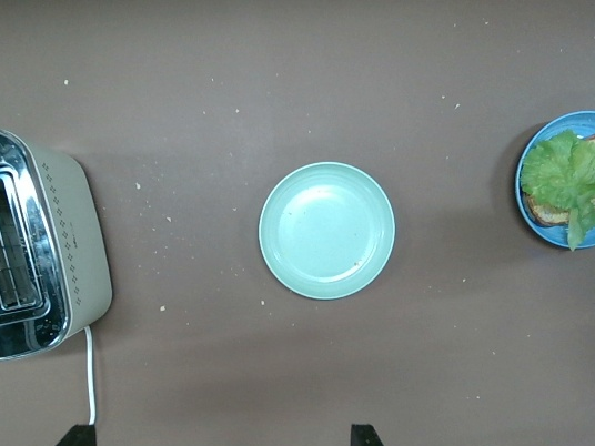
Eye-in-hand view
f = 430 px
If the image centre were the origin and the x-axis pointed left, would the toaster's x value be negative or positive?
=> positive
If you covered the half of the photo that doesn't show the toaster, which half would stay visible, right or left?
=> left
